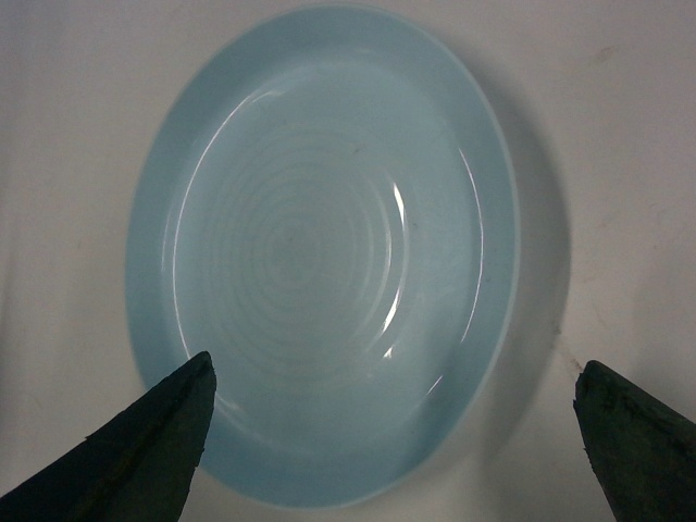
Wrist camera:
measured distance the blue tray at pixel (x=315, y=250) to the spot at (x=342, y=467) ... 79 millimetres.
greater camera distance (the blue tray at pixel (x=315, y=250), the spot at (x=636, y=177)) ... The blue tray at pixel (x=315, y=250).
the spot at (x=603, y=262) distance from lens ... 122 millimetres.
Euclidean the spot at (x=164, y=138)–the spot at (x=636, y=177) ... 195 millimetres.
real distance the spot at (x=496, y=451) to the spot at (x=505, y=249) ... 61 millimetres.
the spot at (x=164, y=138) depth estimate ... 208 millimetres.
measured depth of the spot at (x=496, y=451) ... 131 millimetres.
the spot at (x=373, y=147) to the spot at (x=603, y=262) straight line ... 86 millimetres.
